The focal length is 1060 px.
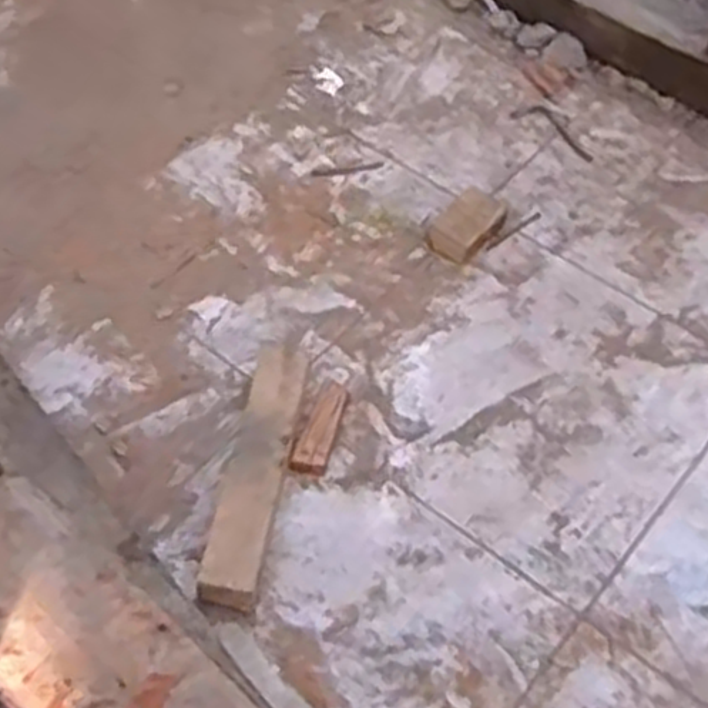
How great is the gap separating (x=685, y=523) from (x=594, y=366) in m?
0.21

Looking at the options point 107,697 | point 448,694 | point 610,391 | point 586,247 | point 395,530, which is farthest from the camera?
point 586,247

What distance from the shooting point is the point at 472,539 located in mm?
1104

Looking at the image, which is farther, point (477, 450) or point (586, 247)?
point (586, 247)

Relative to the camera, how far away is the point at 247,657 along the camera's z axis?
1005 mm

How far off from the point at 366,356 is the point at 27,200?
0.50 metres

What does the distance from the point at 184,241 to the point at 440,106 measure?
1.465 feet

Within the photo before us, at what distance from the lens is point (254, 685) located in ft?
3.24

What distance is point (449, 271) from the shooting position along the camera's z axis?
1335 millimetres

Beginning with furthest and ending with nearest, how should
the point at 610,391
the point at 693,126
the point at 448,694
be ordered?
the point at 693,126 → the point at 610,391 → the point at 448,694

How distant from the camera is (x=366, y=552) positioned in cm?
108.5

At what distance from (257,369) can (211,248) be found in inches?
8.69

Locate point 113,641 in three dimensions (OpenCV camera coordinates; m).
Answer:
(-0.216, 0.258, 0.938)

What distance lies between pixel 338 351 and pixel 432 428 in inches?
5.83

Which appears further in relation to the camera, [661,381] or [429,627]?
[661,381]

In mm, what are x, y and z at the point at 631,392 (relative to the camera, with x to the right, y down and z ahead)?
(319, 44, 1234)

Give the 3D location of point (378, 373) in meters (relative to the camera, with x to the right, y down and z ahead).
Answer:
(0.028, 0.023, 1.231)

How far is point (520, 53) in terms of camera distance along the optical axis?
162.3 cm

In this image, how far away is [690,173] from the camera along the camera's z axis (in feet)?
4.83

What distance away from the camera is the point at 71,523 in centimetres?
102.7

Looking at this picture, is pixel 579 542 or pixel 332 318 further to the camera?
pixel 332 318

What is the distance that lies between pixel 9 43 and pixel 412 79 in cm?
61.2

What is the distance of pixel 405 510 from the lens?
1120 mm
